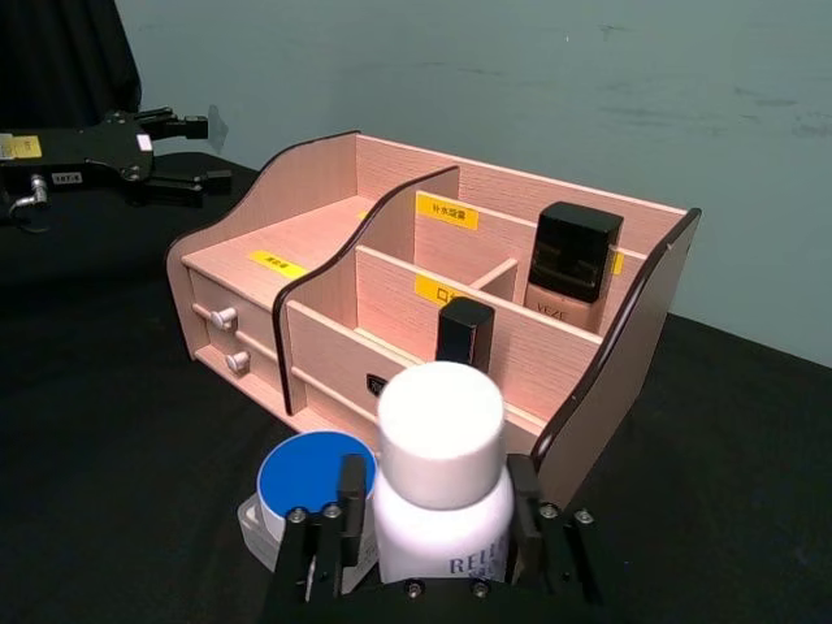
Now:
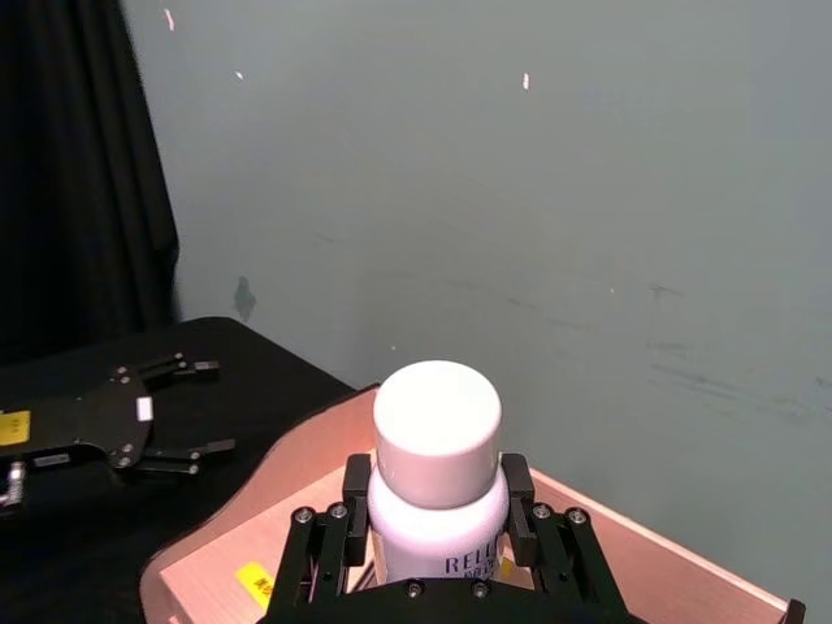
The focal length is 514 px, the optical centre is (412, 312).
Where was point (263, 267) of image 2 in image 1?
[232, 88]
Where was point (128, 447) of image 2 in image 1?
[135, 168]
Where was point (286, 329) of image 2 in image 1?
[261, 151]
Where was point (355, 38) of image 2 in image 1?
out of view
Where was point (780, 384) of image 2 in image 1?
[707, 101]
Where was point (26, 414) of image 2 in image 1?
[35, 138]
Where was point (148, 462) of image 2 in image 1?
[156, 180]
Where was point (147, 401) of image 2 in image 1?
[146, 137]
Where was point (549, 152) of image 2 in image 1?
out of view
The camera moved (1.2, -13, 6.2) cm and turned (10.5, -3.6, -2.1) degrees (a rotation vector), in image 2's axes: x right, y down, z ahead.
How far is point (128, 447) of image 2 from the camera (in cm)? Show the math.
Same point in image 1: (135, 168)
Lens distortion: small
Corrected for the turn = (135, 168) rotated by (-10.5, 3.6, 2.1) degrees = (187, 260)
Parallax in y = 260 - 447 = -187 px
Pixels from centre = 260 - 312 = -52 px
Depth = (focal length * move down - pixels from centre * move ahead) / parallax = (514 * (-13) - (-52) * 6.2) / (-187) = (-6682 - (-322.4)) / (-187) = -6359.6 / (-187) = 34.0 cm
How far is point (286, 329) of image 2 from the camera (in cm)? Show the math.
Same point in image 1: (261, 151)
Lens distortion: small
Corrected for the turn = (261, 151) rotated by (-10.5, 3.6, 2.1) degrees = (305, 247)
Parallax in y = 247 - 329 = -82 px
Pixels from centre = 247 - 312 = -65 px
Depth = (focal length * move down - pixels from centre * move ahead) / parallax = (514 * (-13) - (-65) * 6.2) / (-82) = (-6682 - (-403)) / (-82) = -6279 / (-82) = 76.6 cm
